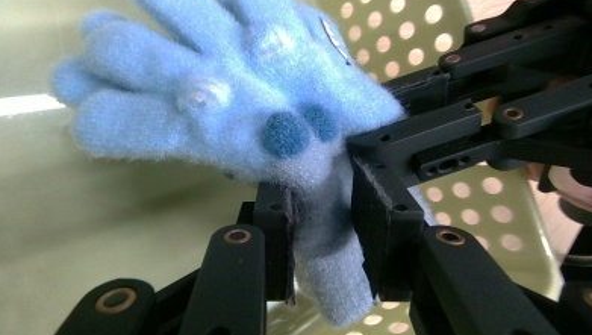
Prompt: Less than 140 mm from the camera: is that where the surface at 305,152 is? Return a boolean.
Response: True

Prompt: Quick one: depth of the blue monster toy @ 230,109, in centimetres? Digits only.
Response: 7.8

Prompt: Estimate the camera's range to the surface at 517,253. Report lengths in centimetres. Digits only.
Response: 16.5

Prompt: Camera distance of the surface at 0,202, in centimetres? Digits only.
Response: 11.1

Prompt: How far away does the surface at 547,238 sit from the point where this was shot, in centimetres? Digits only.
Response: 15.6

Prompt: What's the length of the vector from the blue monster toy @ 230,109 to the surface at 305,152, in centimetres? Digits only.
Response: 2.1

